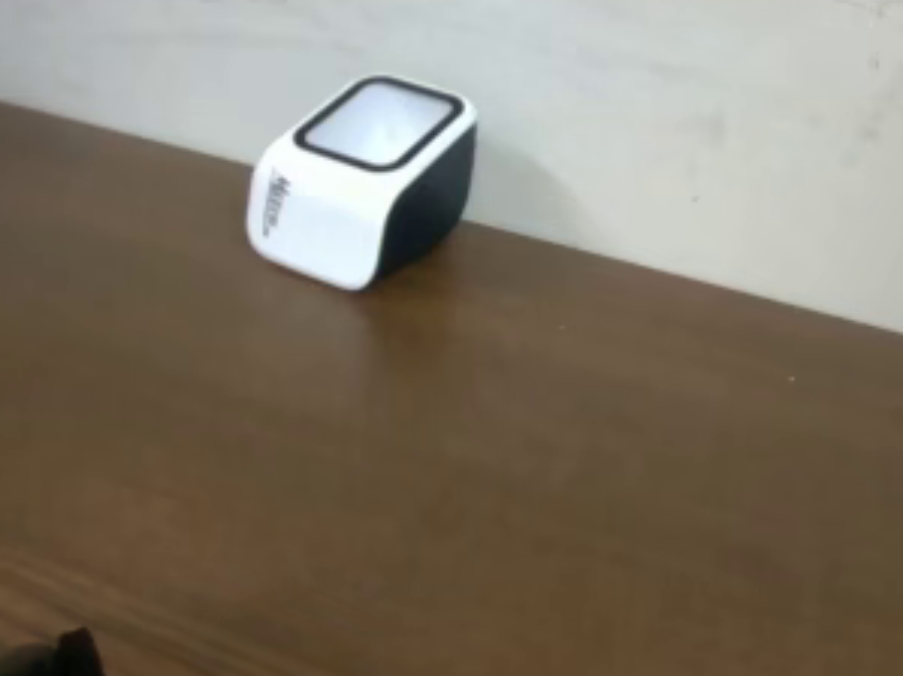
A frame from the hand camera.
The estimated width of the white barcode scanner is 0.12 m.
